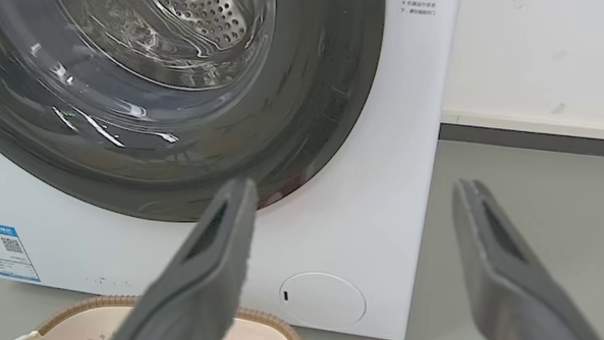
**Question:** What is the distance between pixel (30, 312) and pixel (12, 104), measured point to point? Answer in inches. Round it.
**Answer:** Close to 15 in.

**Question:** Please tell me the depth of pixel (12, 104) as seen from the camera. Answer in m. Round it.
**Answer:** Looks like 0.55 m.

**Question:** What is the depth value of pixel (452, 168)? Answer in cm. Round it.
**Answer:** It's roughly 105 cm from the lens.

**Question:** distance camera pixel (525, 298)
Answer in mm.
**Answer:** 79 mm or so.

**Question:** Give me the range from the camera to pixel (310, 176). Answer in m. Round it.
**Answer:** It's 0.49 m away.

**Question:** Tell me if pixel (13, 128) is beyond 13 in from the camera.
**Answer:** yep

